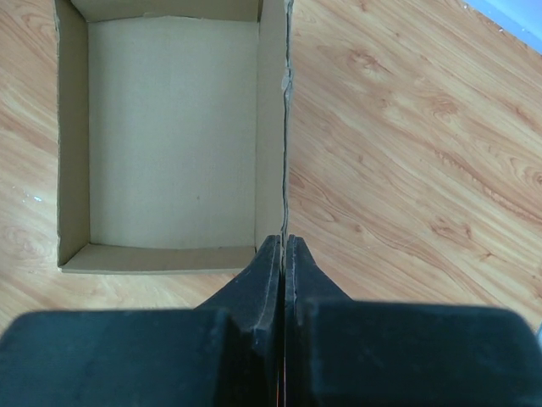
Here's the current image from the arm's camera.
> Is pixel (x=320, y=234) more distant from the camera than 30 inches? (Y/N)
N
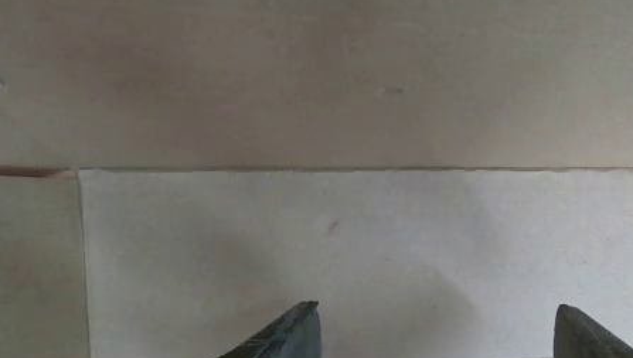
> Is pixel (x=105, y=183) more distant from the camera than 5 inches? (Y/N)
Y
